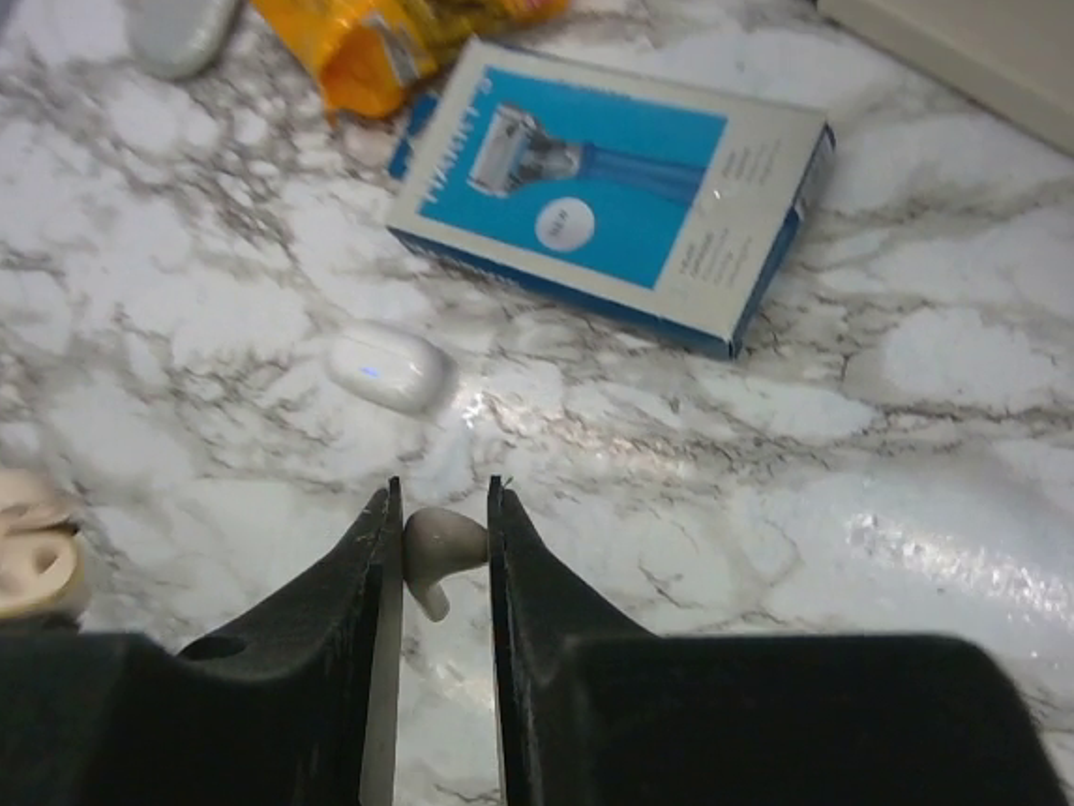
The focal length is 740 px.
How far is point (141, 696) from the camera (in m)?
0.042
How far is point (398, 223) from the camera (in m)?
0.388
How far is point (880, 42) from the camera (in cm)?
34.5
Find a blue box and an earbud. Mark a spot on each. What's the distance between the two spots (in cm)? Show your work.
Blue box: at (643, 201), depth ~ 34.7 cm
Earbud: at (443, 540), depth ~ 14.5 cm
Gap across the image ~ 15.1 cm
Depth gap = 34.7 - 14.5 = 20.2 cm
Distance = sqrt(gap across the image**2 + depth gap**2) = sqrt(15.1**2 + 20.2**2) = 25.2 cm
